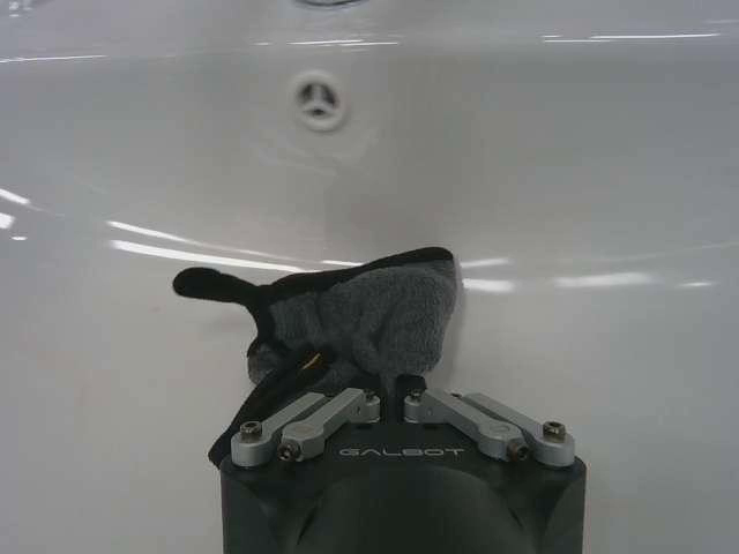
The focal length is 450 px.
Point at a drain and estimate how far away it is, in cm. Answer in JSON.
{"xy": [316, 95], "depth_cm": 22.2}
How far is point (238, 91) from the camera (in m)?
0.232
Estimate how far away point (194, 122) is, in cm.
24.7
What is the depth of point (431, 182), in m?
0.231
